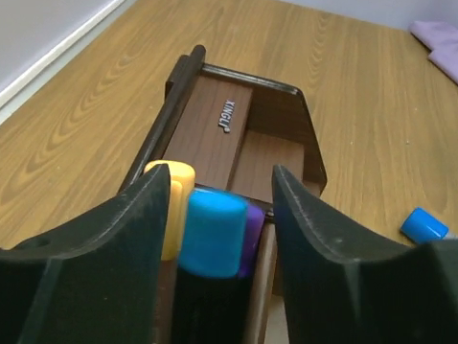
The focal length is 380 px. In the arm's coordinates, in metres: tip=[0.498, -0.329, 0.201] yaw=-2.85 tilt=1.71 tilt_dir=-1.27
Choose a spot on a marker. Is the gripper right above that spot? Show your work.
Marker: at (208, 282)
Going straight down, the gripper lands at: (219, 195)
Offset right in the picture ≈ -0.002 m
Offset up in the picture ≈ -0.024 m
Picture right, in the arm's axes = (cos(yaw), sin(yaw)) = (cos(-2.85), sin(-2.85)) = (-0.958, -0.287)
Picture up, in the arm's axes = (-sin(yaw), cos(yaw)) = (0.287, -0.958)
Move = offset right · picture right + offset up · picture up = -0.002 · (-0.958, -0.287) + (-0.024) · (0.287, -0.958) = (-0.005, 0.024) m
Goal = tip + move = (0.498, -0.329) + (-0.005, 0.024) = (0.493, -0.305) m
Length of the move = √((-0.005)² + 0.024²) = 0.025 m
Lined up (within 0.02 m)? 0.025 ≥ 0.02, so no
